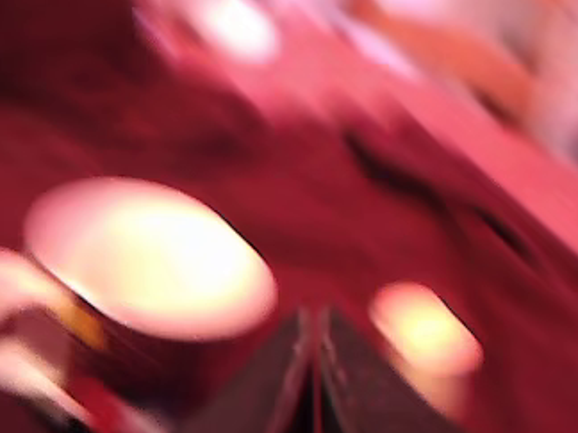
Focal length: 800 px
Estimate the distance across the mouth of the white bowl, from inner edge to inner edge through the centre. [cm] 7.5
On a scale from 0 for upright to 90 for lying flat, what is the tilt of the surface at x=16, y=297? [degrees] 4
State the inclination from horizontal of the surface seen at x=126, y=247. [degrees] 76
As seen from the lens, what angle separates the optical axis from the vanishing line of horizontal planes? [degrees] 31
